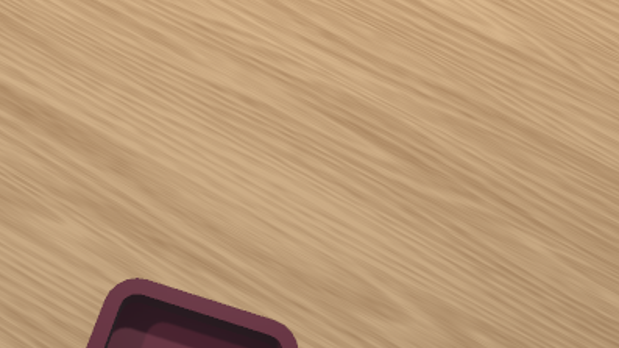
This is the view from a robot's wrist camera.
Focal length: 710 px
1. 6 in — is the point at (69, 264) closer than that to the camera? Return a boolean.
False
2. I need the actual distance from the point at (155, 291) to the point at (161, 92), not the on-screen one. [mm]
89 mm.
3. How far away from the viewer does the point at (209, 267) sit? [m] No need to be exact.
0.26 m.
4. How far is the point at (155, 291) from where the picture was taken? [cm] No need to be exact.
24 cm.
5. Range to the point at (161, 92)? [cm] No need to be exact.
29 cm.
